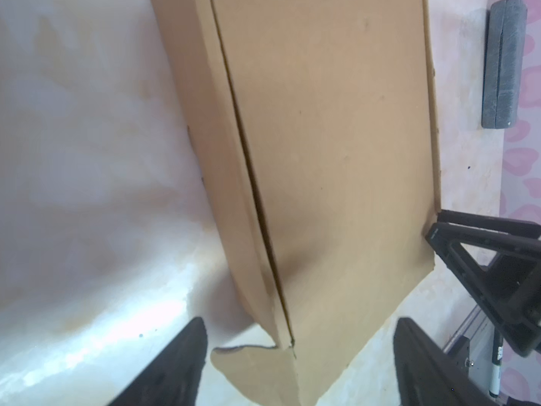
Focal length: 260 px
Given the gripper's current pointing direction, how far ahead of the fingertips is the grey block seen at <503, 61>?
0.323 m

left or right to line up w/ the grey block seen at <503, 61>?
right

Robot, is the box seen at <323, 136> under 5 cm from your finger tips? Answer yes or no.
no

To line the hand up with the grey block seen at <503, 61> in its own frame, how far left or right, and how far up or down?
0.287 m to the right, 0.074 m up

